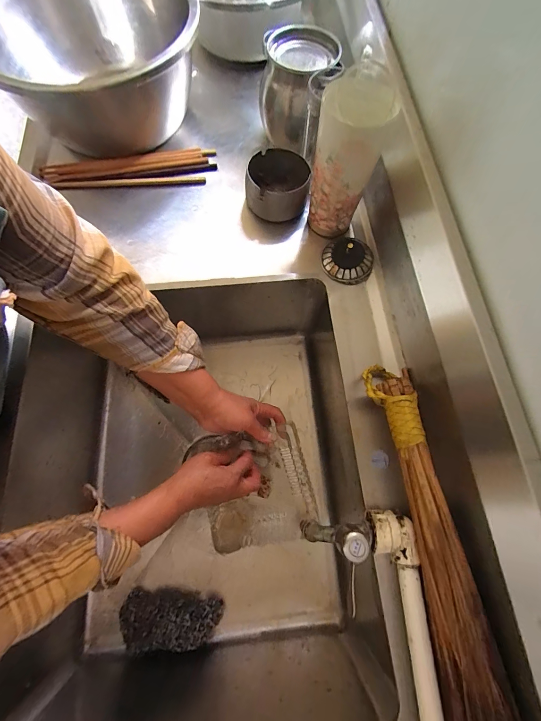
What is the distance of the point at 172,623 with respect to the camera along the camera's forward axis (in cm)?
42.9

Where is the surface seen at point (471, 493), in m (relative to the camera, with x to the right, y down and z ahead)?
(0.199, 0.131, 0.296)

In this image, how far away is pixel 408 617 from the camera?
0.960ft

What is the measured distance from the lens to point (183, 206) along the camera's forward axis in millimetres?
476

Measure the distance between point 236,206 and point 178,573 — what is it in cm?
60.2

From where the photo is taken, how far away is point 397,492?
0.36 meters

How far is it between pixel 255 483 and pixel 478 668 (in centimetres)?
28.4

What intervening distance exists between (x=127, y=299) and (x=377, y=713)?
498 mm

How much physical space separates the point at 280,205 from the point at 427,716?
1.923 feet

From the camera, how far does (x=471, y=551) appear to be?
288 mm

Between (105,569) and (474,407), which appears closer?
(105,569)

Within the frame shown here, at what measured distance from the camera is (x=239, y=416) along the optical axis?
16.39 inches

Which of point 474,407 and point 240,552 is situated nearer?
point 240,552

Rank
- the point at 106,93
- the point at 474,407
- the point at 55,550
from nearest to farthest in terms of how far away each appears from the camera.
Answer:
the point at 55,550, the point at 106,93, the point at 474,407

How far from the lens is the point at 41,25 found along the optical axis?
465mm

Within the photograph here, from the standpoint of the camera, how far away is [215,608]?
45.0 cm

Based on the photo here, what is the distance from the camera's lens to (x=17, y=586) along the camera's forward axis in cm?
25.6

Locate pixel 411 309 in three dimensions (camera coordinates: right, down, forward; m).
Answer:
(0.173, -0.062, 0.366)

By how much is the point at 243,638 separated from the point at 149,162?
0.76 metres

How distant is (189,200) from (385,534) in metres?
0.52

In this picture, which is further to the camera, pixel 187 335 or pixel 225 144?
pixel 225 144

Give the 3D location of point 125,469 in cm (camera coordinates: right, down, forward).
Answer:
(-25.7, 19.3, 53.2)

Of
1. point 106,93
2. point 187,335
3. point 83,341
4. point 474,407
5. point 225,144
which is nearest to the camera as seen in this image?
point 83,341
